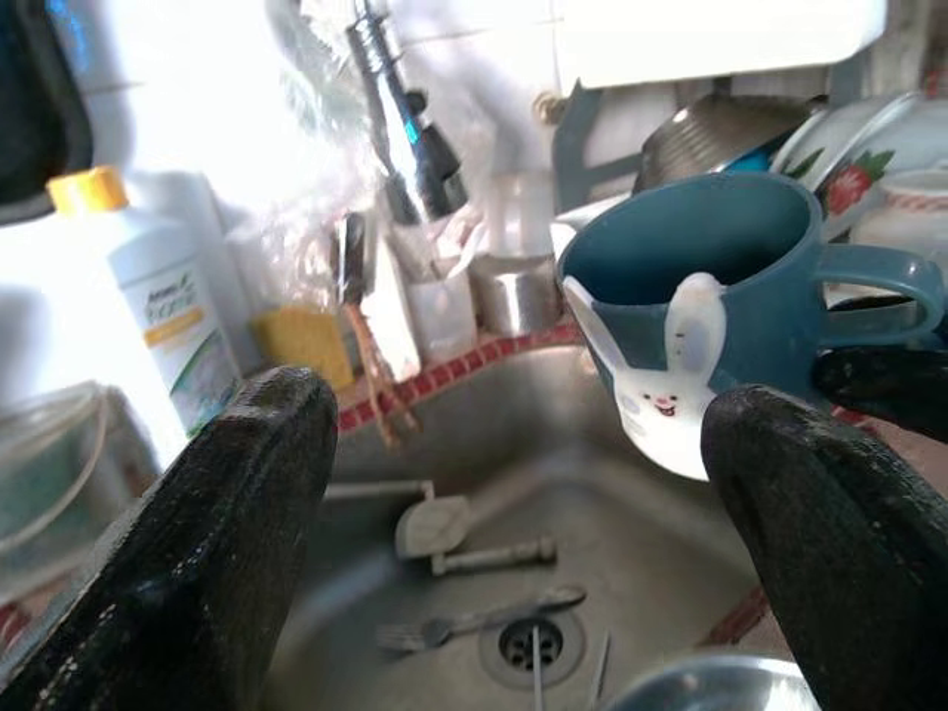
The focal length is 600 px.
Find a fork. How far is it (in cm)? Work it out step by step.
Pixel: (425, 636)
Edge pixels: (377, 643), (583, 597)
Apparent span = √((583 - 377)² + (643 - 597)²) = 211 px
Actual span ≈ 17.6 cm
Depth = focal length · actual span / apparent span = 600 · 17.6 / 211 = 50.0 cm
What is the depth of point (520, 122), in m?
0.642
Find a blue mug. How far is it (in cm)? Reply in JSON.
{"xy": [692, 282], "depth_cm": 16.5}
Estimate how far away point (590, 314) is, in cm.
18.9
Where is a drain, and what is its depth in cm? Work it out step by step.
Pixel: (514, 643)
Edge pixels: (501, 652), (561, 636)
Apparent span = √((561 - 501)² + (652 - 636)²) = 62 px
Actual span ≈ 5.0 cm
Depth = focal length · actual span / apparent span = 600 · 5.0 / 62 = 48.4 cm
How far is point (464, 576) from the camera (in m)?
0.536
